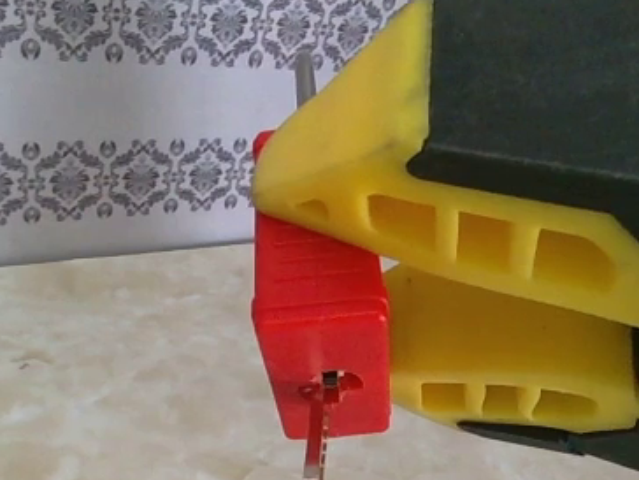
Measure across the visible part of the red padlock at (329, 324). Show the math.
Actual size ≈ 2.0 cm
Opposite edges: (255, 326), (387, 324)
Size in pixels = √((387 − 255)² + (326 − 324)²) = 132 px
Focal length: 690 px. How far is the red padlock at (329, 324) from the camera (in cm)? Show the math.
Depth = focal length × actual size ÷ size in pixels = 690 × 2.0 ÷ 132 = 10.5 cm
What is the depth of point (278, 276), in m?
0.108
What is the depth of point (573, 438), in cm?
12.3
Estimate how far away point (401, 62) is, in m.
0.097
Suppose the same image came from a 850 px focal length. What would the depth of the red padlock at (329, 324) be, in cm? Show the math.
Depth = focal length × actual size ÷ size in pixels = 850 × 2.0 ÷ 132 = 12.9 cm
